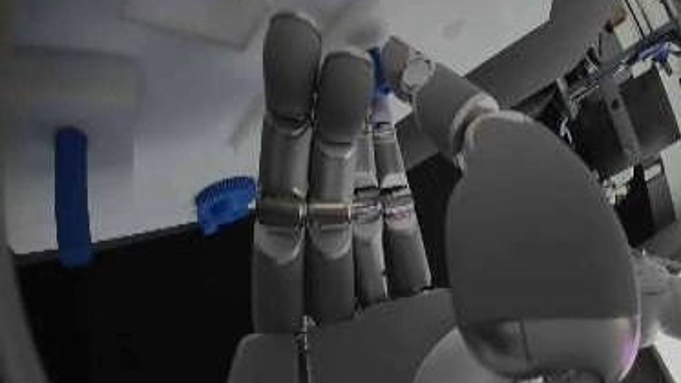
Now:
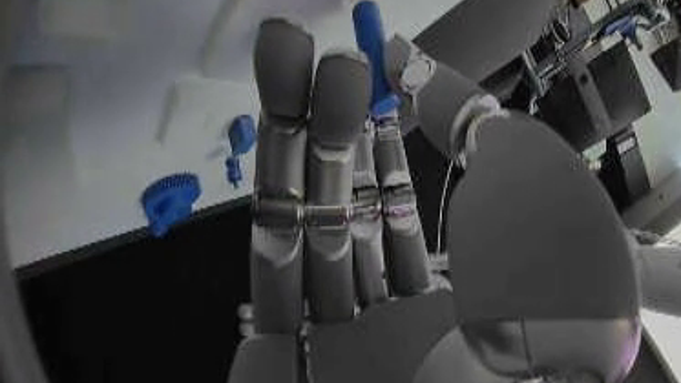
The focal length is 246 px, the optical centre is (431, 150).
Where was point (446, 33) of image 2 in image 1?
[503, 67]
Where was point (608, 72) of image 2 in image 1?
[640, 98]
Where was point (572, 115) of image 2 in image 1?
[602, 141]
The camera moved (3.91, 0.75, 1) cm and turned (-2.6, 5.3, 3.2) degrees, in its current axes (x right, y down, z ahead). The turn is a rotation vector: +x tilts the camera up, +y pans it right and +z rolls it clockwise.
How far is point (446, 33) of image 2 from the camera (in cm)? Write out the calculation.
Same point in image 1: (503, 67)
Lens distortion: too large to triangulate
Estimated depth ≈ 26.6 cm
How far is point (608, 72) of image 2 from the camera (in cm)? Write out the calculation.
Same point in image 1: (640, 98)
Lens distortion: too large to triangulate
Estimated depth ≈ 92.9 cm
